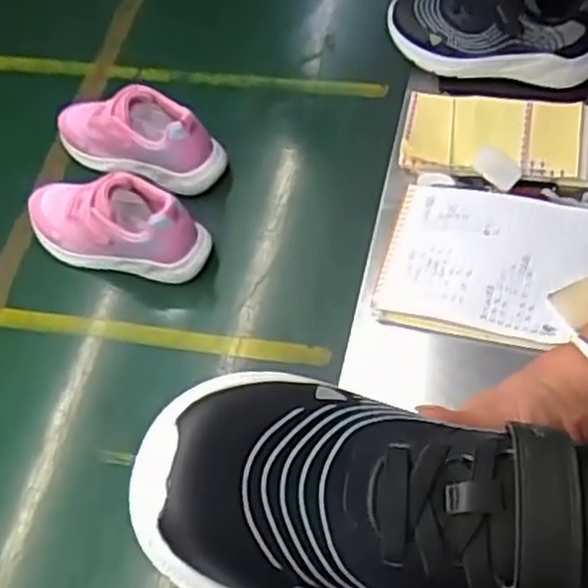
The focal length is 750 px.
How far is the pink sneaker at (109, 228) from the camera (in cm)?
74.9
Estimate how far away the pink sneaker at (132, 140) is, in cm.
80.4
